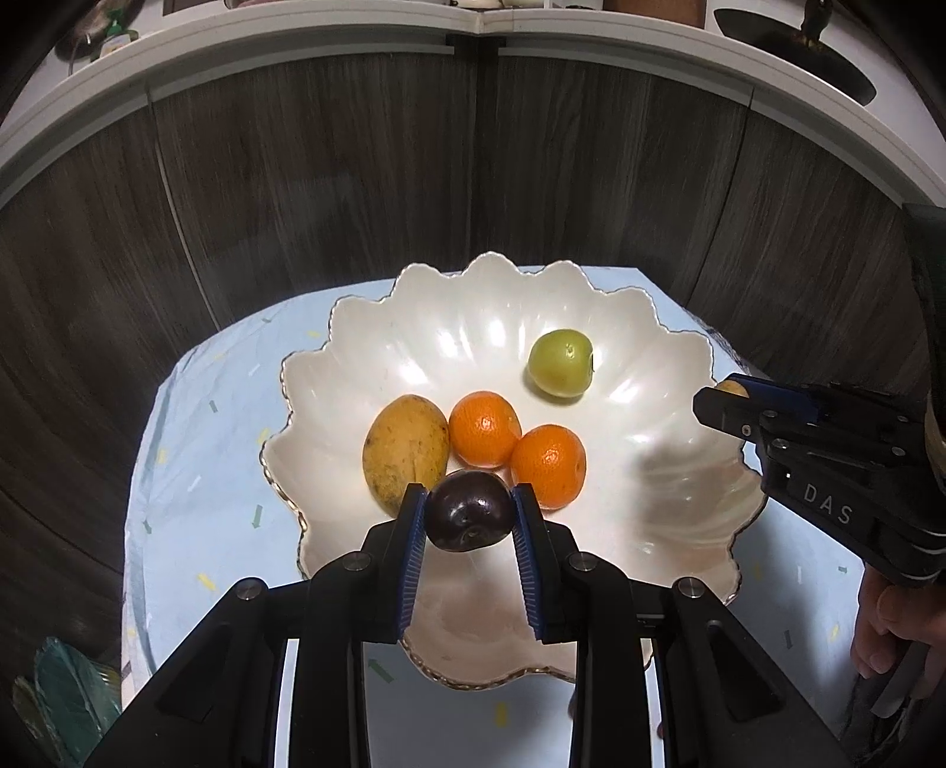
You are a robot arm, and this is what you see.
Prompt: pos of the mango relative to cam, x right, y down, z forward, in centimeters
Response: (-3.4, 2.7, 19.0)

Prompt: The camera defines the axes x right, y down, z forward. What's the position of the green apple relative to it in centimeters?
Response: (6.0, -2.6, 23.3)

